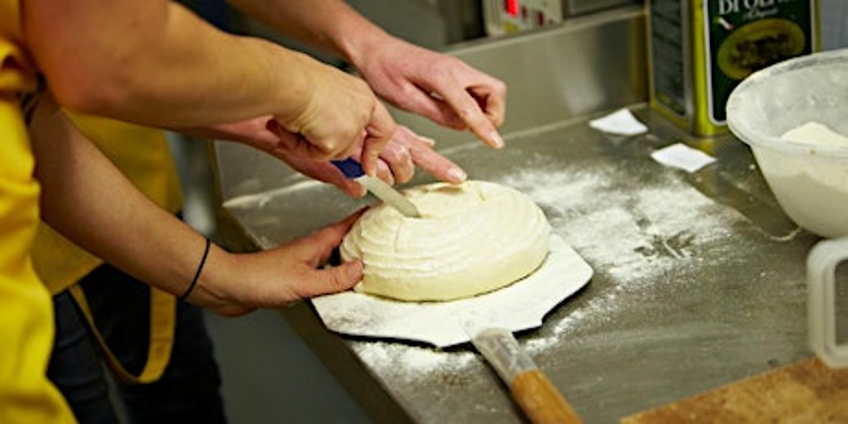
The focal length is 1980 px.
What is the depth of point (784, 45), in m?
2.391
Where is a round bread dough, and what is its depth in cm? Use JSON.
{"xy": [448, 242], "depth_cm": 208.2}
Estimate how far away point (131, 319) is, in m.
2.586
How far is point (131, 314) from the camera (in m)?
2.584
